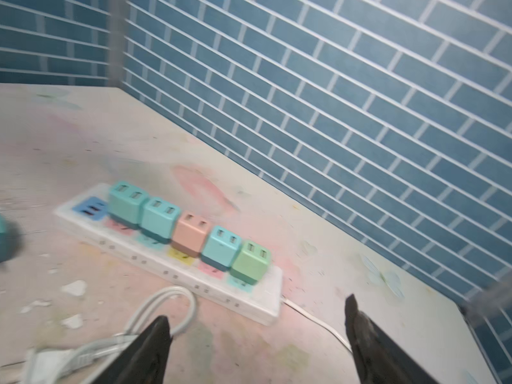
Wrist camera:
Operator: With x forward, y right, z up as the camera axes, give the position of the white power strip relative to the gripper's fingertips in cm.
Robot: [18.1, -0.1, -7.0]
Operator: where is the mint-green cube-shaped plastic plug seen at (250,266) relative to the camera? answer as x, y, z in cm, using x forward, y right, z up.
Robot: [27.6, -0.8, -7.8]
